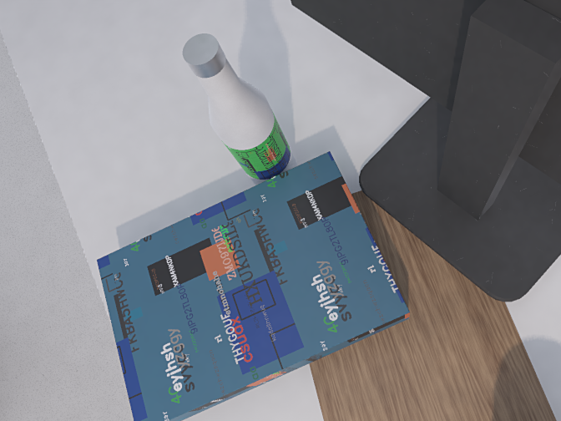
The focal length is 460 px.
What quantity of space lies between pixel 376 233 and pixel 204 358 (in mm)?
227

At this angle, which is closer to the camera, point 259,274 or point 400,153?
point 259,274

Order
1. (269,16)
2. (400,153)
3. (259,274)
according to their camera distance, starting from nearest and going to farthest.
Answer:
(259,274) → (400,153) → (269,16)

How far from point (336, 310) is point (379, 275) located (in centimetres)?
5.4

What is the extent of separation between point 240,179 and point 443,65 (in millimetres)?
295

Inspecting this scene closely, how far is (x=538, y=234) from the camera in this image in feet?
1.537

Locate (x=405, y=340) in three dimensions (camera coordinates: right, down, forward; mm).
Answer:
(129, 135, 476)

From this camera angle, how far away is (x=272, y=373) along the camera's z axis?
0.444 m

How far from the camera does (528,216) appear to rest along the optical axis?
477 millimetres

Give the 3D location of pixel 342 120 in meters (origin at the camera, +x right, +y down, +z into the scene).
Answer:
(0.078, -0.113, 0.581)

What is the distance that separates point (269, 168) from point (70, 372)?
133.5cm

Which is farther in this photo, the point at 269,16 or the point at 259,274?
the point at 269,16

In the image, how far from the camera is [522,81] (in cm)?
27.2

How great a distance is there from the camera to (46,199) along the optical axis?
1781 millimetres

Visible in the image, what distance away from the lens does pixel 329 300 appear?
1.488 ft

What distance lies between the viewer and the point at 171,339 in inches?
18.87

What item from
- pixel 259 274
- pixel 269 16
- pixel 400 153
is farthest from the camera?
pixel 269 16

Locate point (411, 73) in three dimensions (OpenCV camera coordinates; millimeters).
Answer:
(119, -125, 418)

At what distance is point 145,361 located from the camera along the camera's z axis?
478mm

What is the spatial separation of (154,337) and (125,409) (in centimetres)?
112.2

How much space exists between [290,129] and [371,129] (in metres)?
0.103

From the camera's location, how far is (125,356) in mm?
485
